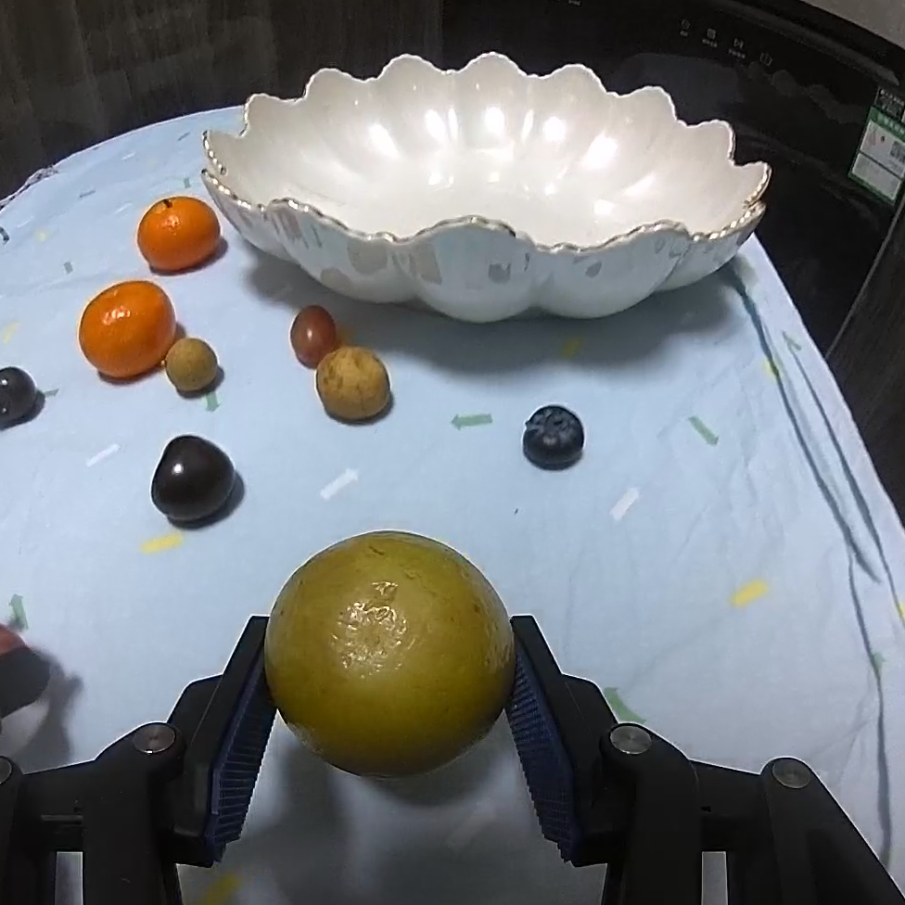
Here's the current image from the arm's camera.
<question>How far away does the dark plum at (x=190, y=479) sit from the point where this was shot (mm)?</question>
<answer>173 mm</answer>
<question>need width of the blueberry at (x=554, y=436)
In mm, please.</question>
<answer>21 mm</answer>
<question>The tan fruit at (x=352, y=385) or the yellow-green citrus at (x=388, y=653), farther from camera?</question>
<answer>the tan fruit</answer>
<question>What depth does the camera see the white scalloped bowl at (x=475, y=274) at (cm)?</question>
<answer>17.7 cm</answer>
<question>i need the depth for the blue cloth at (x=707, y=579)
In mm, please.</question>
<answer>158 mm</answer>
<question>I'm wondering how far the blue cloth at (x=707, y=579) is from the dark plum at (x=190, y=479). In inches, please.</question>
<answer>6.6 in</answer>
